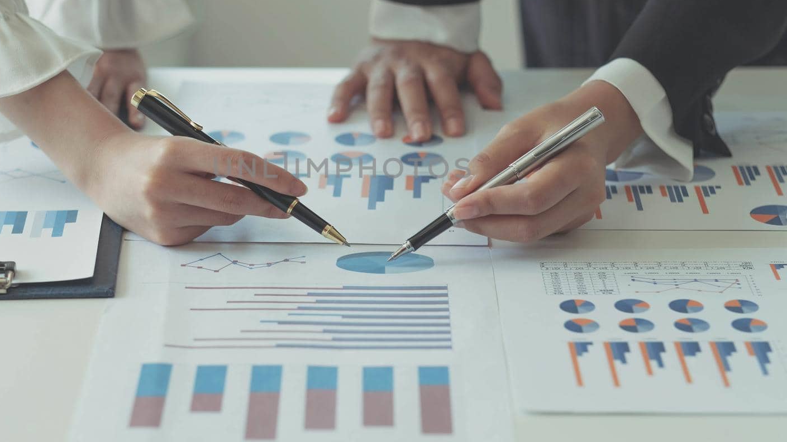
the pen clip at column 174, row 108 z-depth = 0.699 metres
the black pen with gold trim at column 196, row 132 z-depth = 0.702 metres
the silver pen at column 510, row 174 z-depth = 0.687 metres
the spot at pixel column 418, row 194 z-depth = 0.742 metres
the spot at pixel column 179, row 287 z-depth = 0.662 metres
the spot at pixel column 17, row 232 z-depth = 0.699 metres
